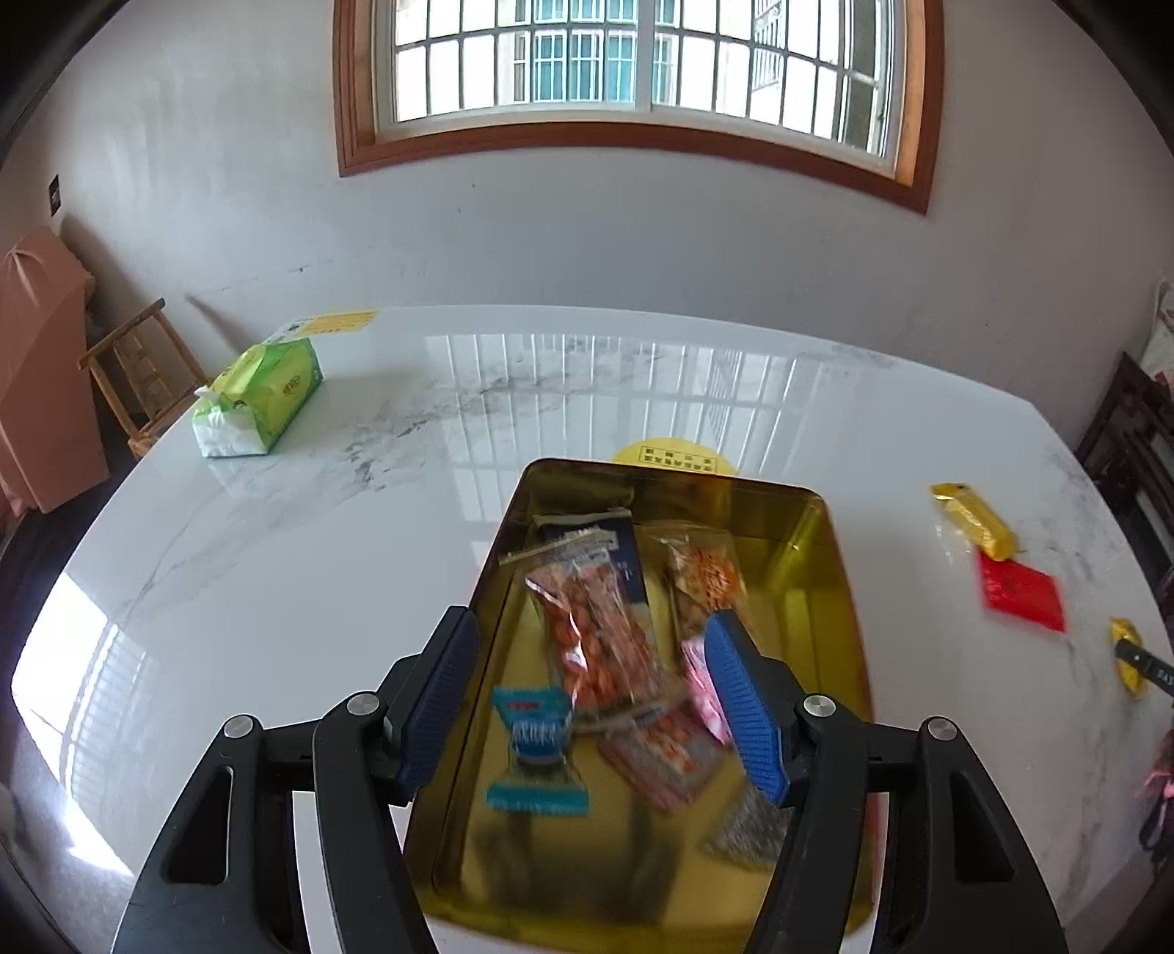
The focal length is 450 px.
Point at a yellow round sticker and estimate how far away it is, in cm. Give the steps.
Position in the image: (654, 452)
Edge pixels: (625, 447), (726, 460)
Size in pixels = sqrt((726 - 625)^2 + (460 - 447)^2) = 102 px
Physical size: about 8.0 cm
Distance = focal length * physical size / size in pixels = 450 * 8.0 / 102 = 35.3 cm
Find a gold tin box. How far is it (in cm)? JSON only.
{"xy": [621, 879], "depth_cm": 13.9}
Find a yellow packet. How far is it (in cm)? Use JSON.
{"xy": [960, 501], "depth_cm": 28.7}
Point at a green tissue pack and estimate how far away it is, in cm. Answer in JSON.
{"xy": [250, 405], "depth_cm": 31.4}
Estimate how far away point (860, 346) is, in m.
1.072
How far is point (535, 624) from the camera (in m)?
0.228
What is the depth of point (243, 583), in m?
0.240
